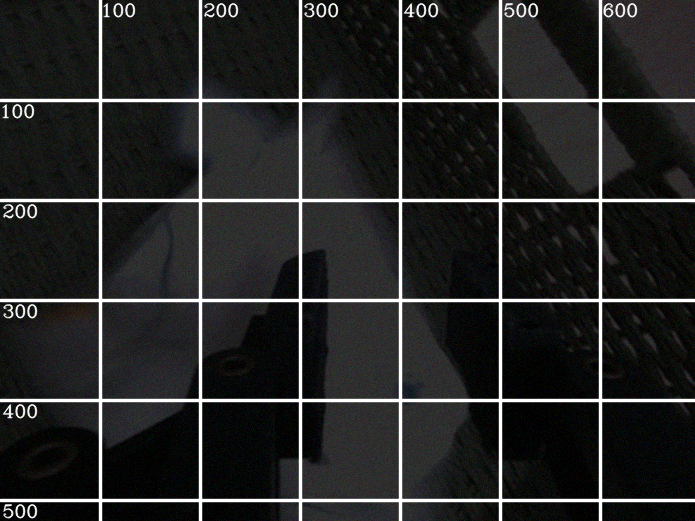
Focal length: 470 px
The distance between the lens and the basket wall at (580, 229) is 7.7 inches.
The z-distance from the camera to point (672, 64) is 15.2 inches.
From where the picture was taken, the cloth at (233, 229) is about 8.1 inches away.
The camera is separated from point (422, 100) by 9.4 inches.
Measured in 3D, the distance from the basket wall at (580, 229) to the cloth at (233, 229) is 5.8 inches.
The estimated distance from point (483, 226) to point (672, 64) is 11.2 inches.
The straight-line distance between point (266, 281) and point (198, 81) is 4.1 inches.
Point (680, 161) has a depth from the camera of 5.9 inches.
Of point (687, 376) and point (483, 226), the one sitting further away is point (483, 226).
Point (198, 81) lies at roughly 9.0 inches from the camera.
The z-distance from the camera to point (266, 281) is 8.0 inches.
